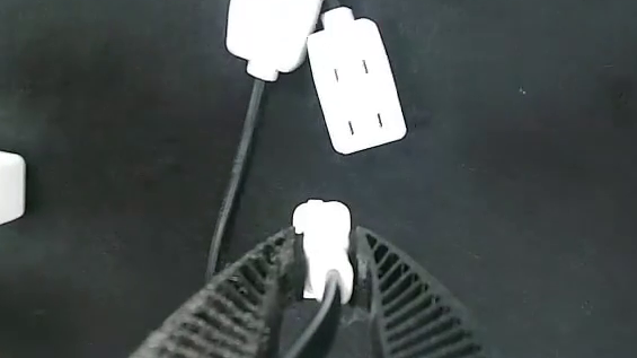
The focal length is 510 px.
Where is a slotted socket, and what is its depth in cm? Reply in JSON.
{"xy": [359, 98], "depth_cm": 20.9}
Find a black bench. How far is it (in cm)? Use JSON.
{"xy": [564, 137], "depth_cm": 22.6}
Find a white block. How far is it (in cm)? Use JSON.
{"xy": [276, 6], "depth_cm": 19.9}
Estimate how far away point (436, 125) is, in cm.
22.5
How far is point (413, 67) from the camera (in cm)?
22.0
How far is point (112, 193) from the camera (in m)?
0.234
